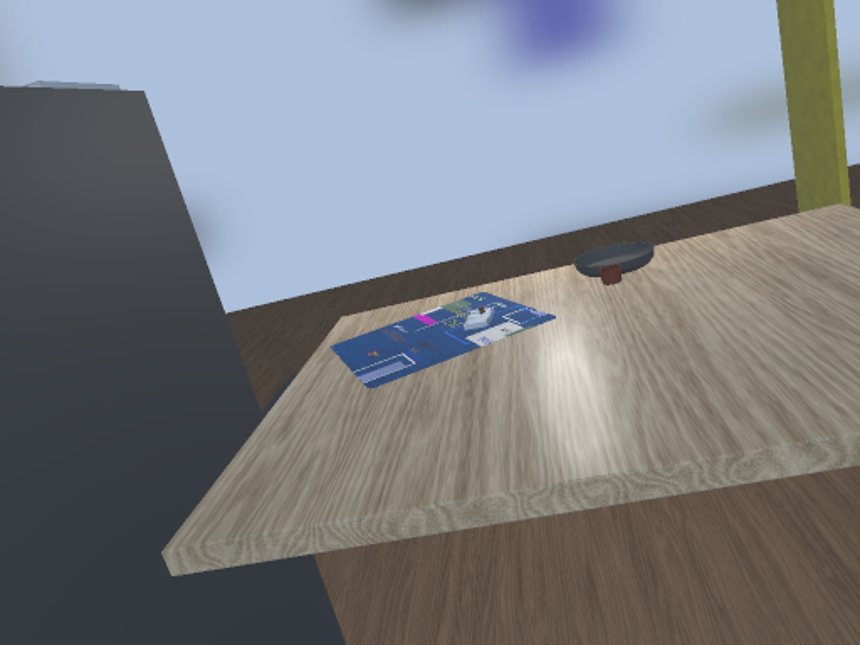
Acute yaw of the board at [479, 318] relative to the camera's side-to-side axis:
76 deg
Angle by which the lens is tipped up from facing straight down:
74 deg
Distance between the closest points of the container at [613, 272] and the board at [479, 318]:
172 millimetres
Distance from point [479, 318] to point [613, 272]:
216 millimetres
